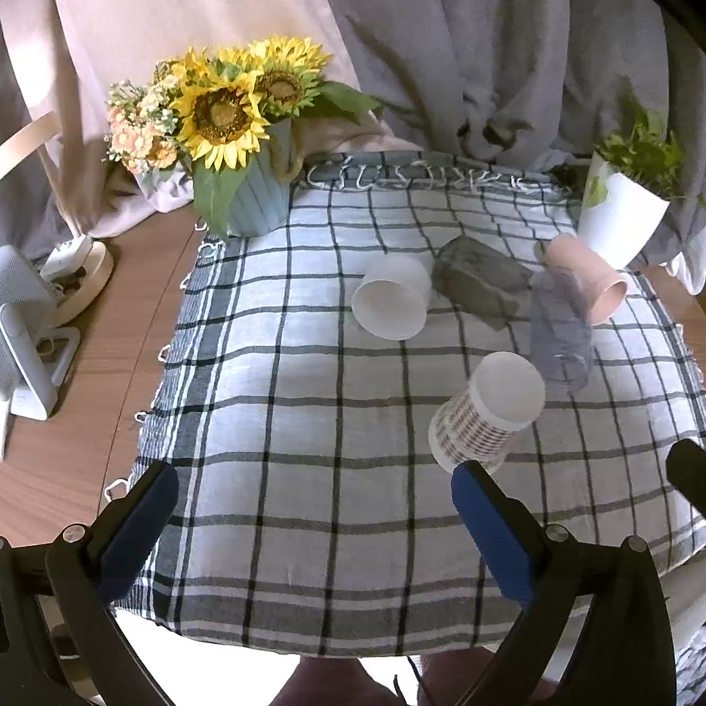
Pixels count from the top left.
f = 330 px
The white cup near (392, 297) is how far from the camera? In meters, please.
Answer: 0.284
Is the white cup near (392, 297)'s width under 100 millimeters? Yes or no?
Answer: Yes
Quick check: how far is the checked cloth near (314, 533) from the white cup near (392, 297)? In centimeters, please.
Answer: 20.8
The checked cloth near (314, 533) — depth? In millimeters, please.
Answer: 238
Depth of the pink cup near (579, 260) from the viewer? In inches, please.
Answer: 11.2
